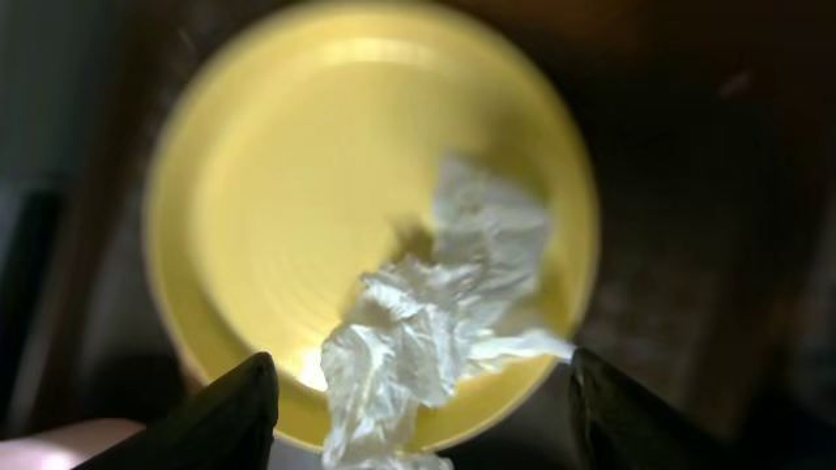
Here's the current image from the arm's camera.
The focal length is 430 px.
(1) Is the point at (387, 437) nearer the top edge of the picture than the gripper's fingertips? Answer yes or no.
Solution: no
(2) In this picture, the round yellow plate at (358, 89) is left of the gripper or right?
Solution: left
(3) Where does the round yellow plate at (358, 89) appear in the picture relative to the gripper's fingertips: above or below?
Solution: above
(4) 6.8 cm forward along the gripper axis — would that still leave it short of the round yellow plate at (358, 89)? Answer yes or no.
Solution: yes
